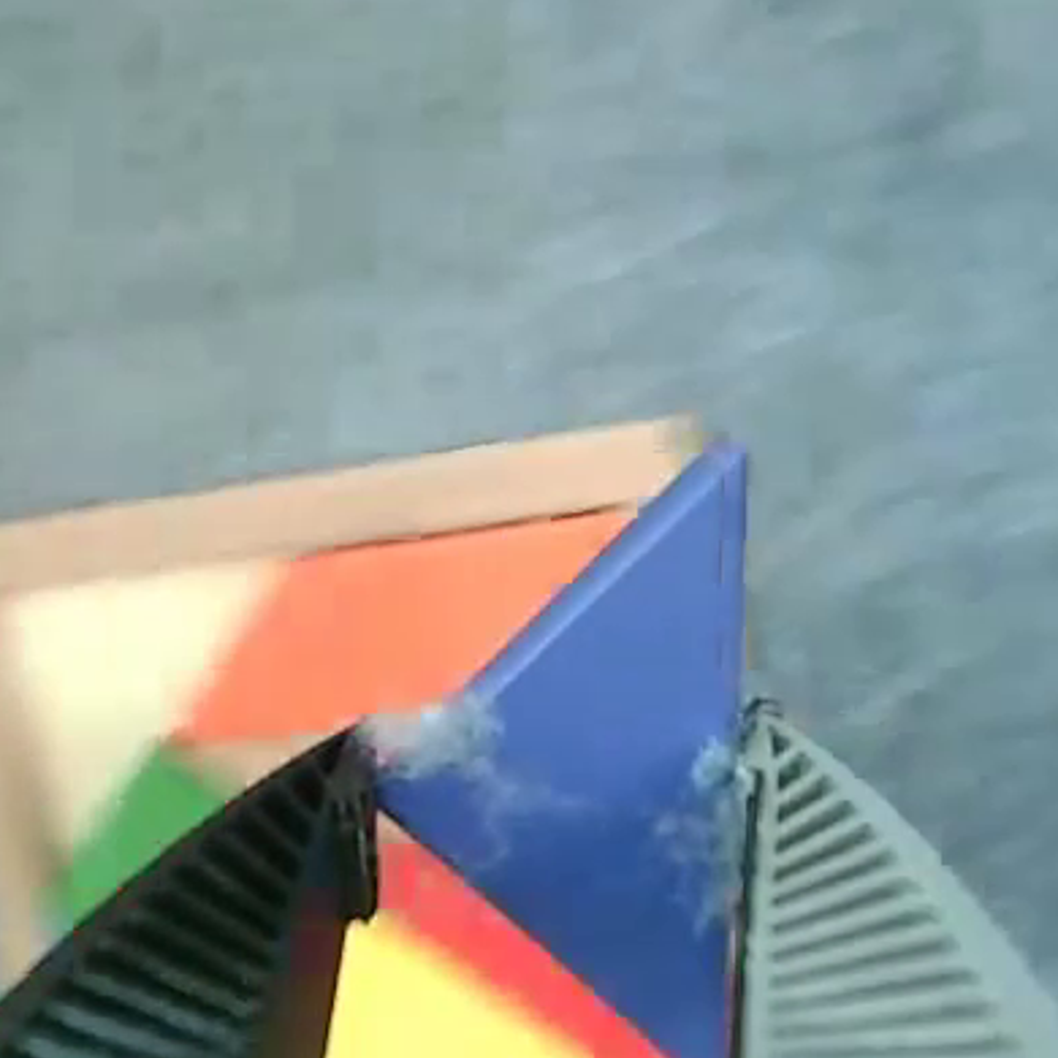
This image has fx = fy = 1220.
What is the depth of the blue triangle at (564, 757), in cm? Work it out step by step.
Real span ≈ 3.5 cm
Endpoints: (383, 749), (727, 765)
Span in the image = √((727 − 383)² + (765 − 749)²) = 344 px
Depth = focal length × real span ÷ span in the image = 1220 × 3.5 ÷ 344 = 12.4 cm
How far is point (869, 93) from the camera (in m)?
0.157
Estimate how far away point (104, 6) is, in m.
0.169
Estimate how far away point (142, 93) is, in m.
0.171
